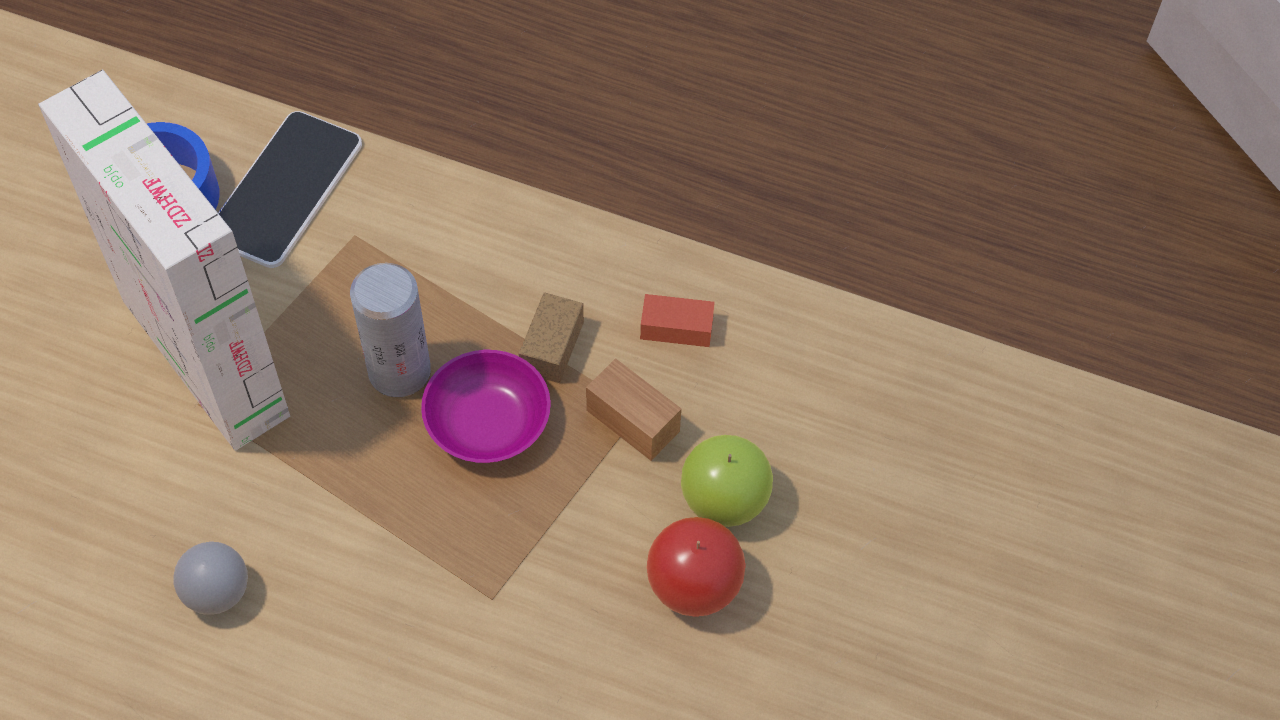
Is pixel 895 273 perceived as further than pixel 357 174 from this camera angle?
Yes

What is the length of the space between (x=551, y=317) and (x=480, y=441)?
4.80 inches

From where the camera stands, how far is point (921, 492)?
1.515 m

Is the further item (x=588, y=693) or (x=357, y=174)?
(x=357, y=174)

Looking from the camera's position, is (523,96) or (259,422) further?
(523,96)

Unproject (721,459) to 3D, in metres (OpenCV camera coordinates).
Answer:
(0.064, 0.079, 1.451)

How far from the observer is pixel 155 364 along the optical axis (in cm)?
156.5

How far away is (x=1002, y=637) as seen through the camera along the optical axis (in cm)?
145.1

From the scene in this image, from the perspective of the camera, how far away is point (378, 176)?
1667mm

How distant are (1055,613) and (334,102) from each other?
144.0 centimetres

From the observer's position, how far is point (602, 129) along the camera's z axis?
253.6 cm

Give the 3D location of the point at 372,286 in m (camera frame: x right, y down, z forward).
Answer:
(-0.211, -0.058, 1.447)

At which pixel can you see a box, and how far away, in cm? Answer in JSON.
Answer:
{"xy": [553, 335], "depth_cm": 154.5}

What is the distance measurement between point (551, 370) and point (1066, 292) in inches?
42.55

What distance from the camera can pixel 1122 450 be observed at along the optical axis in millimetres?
1537

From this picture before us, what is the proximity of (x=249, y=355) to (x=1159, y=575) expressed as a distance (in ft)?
2.448

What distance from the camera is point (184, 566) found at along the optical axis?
4.643 ft

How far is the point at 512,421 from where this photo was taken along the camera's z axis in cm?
153.6
